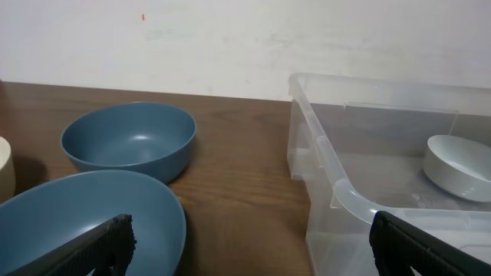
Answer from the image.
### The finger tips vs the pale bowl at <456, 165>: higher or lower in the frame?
Lower

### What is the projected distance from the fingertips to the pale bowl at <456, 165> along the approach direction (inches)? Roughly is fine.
9 in

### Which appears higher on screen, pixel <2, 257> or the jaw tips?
The jaw tips

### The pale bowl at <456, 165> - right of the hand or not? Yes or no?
Yes

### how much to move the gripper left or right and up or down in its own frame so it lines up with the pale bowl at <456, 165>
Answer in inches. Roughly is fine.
12 in right; 5 in down

